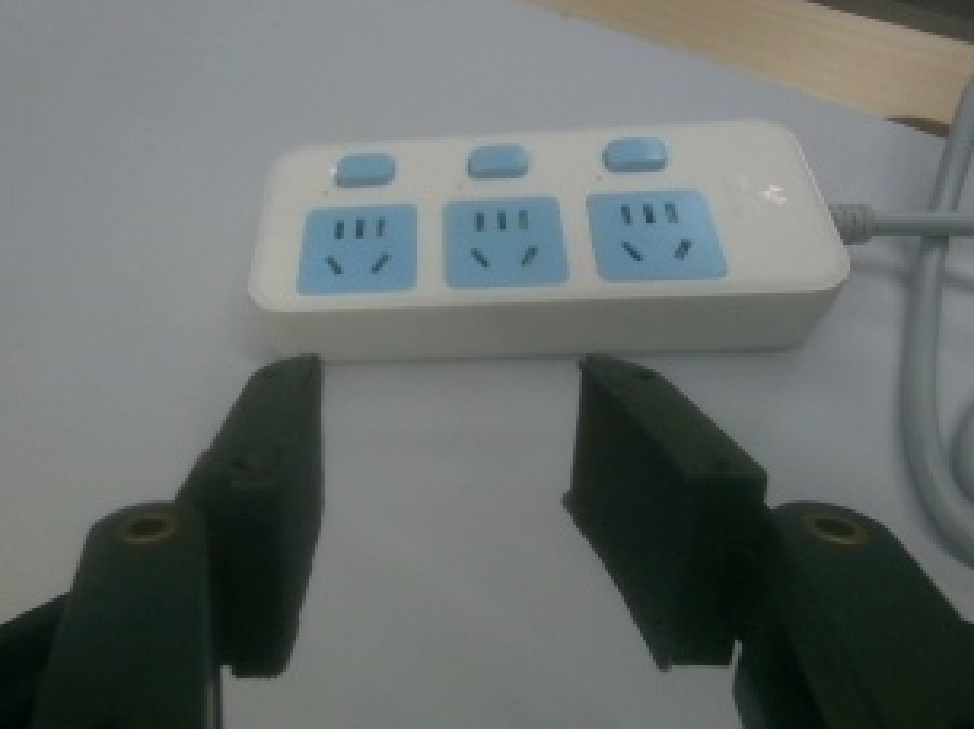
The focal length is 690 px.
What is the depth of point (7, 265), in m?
0.26
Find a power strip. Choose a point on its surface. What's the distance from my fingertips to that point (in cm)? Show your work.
Where the fingertips would meet: at (445, 403), depth ≈ 11.2 cm
Power strip: at (638, 240), depth ≈ 19.5 cm
Forward = object depth − fingertip depth = 19.5 − 11.2 = 8.3 cm
Right of the fingertips ≈ 6.1 cm
Down from the fingertips ≈ -4.1 cm
Distance = √(forward² + right² + down²) = √(8.3² + 6.1² + (-4.1)²) = 11.1 cm
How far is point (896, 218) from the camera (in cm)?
20.3
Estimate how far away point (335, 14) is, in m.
0.33
